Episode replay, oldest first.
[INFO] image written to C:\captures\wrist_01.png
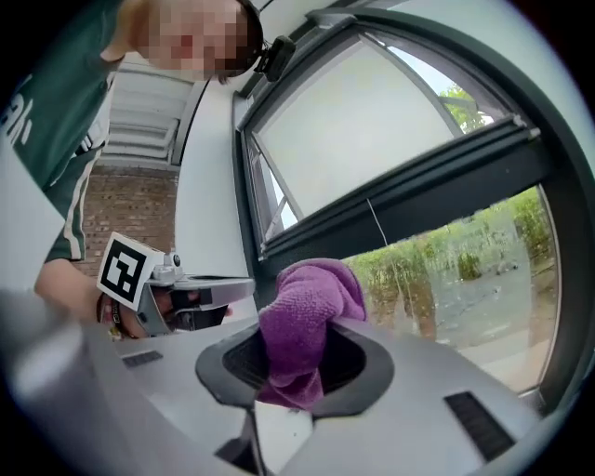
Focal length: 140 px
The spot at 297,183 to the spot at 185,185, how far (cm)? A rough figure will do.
48 centimetres

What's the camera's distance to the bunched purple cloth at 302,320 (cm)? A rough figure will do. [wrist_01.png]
7 centimetres

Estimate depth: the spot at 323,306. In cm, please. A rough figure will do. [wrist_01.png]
8 centimetres

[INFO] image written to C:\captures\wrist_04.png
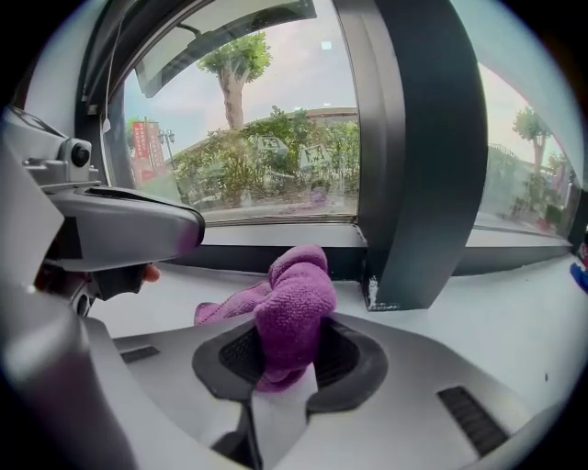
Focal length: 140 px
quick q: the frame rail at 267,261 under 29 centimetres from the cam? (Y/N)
Y

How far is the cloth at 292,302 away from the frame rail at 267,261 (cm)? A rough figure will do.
11 centimetres

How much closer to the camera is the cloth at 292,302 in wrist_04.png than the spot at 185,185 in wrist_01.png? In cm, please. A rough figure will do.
35 centimetres

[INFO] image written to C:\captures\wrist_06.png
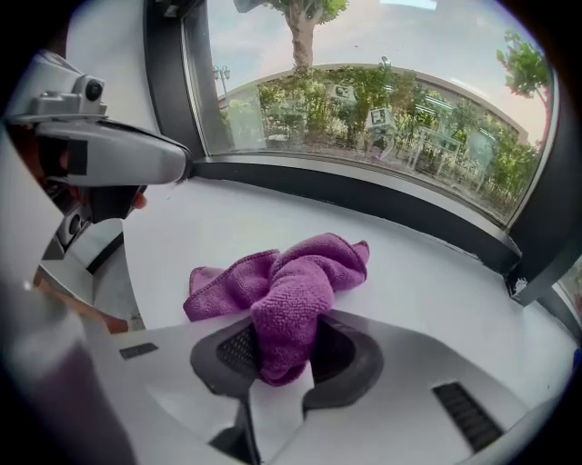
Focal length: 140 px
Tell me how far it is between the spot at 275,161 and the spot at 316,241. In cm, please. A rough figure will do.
21 centimetres

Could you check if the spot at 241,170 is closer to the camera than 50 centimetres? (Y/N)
Y

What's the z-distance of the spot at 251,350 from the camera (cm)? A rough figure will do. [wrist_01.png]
6 centimetres

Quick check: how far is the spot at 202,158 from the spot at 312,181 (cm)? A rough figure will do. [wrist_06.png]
44 centimetres

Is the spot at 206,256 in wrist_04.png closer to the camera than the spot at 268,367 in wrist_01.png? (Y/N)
N

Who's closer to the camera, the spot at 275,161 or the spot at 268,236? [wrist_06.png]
The spot at 268,236

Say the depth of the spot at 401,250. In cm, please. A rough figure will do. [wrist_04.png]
9 centimetres

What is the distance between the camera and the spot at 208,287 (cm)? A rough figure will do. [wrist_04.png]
18 centimetres

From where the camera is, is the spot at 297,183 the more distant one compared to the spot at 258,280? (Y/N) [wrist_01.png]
Y

